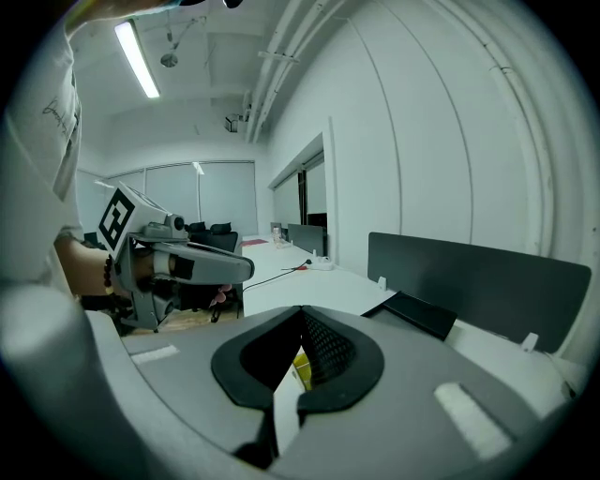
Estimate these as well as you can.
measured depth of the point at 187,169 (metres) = 2.2
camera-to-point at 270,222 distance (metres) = 3.0
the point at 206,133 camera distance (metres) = 2.3
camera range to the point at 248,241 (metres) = 2.1
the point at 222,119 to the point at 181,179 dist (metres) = 1.6
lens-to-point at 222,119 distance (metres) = 2.3
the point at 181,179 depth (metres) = 2.2
